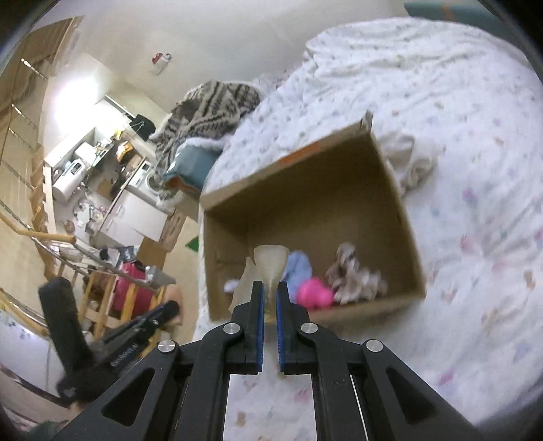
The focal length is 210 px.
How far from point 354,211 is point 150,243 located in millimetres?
2323

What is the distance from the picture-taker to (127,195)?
2289 millimetres

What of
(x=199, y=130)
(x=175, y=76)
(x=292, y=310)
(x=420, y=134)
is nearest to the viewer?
(x=292, y=310)

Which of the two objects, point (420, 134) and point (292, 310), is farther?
point (420, 134)

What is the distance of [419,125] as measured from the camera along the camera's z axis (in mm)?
288

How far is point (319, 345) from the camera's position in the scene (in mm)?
69

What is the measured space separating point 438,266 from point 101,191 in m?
3.52

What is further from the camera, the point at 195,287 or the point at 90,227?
the point at 90,227

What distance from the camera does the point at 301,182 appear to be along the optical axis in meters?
0.28

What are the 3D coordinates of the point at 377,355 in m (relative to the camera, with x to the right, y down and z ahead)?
(0.040, 0.045, 0.061)

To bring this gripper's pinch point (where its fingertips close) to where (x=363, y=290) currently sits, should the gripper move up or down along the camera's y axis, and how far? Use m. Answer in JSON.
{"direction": "down", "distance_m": 0.027}

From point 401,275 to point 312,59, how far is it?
3.770ft

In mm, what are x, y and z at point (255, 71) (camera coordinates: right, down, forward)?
(-110, -1239, 1223)

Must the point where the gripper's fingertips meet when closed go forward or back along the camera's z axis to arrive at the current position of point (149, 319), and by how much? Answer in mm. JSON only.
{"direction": "forward", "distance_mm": 48}

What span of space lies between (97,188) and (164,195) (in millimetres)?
2485

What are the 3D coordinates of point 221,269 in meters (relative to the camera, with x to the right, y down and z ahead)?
(-0.078, 0.055, 0.325)

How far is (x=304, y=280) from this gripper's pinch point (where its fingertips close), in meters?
0.16

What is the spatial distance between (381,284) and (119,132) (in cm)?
357.9

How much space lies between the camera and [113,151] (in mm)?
2390

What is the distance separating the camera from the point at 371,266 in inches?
9.86

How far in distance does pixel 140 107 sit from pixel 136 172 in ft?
4.09

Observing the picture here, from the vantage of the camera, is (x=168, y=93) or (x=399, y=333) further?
(x=168, y=93)

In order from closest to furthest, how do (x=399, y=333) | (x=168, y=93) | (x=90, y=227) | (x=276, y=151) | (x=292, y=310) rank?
1. (x=292, y=310)
2. (x=399, y=333)
3. (x=276, y=151)
4. (x=168, y=93)
5. (x=90, y=227)

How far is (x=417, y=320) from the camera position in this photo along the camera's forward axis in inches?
7.02

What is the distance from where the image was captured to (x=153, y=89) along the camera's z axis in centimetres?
127.1

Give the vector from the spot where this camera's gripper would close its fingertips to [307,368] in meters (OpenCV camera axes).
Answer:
(0.013, 0.014, -0.062)

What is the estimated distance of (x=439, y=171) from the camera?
0.23 meters
